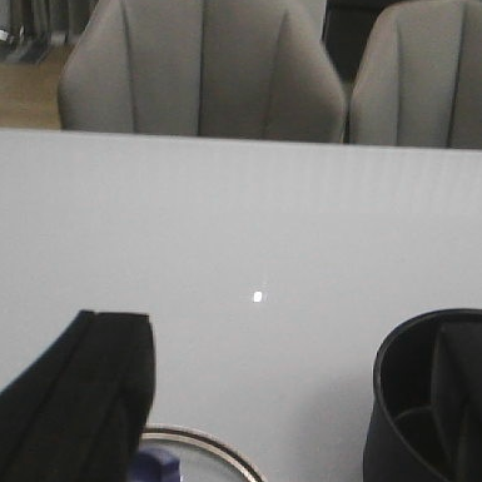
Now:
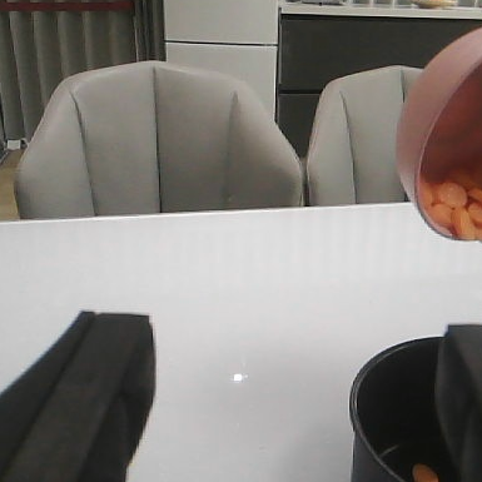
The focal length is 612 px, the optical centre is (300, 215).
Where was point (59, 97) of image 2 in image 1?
[107, 0]
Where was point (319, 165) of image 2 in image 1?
[365, 99]
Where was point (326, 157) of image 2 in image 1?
[372, 90]
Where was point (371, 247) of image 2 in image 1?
[409, 194]
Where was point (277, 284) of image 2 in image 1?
[310, 225]
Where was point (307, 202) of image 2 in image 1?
[347, 136]
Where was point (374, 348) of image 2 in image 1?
[402, 304]
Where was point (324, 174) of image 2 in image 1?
[368, 109]
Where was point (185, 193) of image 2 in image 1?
[226, 114]
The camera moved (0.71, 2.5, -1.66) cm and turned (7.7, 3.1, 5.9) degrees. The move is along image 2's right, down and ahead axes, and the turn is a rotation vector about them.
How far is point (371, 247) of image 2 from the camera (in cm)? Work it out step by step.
In image 1: (409, 194)
Lens distortion: small
Corrected for the turn = (409, 194) rotated by (-7.7, -3.1, -5.9) degrees = (377, 267)
Parallax in y = 267 - 247 = 20 px
Pixels from centre = 267 - 215 = 52 px
Depth = (focal length · move down - pixels from centre · move ahead) / parallax = (612 · 2.5 - 52 · (-1.66)) / 20 = (1530 - (-86.32)) / 20 = 1616.32 / 20 = 80.8 cm
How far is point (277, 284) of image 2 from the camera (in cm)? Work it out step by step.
In image 1: (310, 225)
Lens distortion: small
Corrected for the turn = (310, 225) rotated by (-7.7, -3.1, -5.9) degrees = (282, 308)
Parallax in y = 308 - 284 = 24 px
Pixels from centre = 308 - 215 = 93 px
Depth = (focal length · move down - pixels from centre · move ahead) / parallax = (612 · 2.5 - 93 · (-1.66)) / 24 = (1530 - (-154.38)) / 24 = 1684.38 / 24 = 70.2 cm
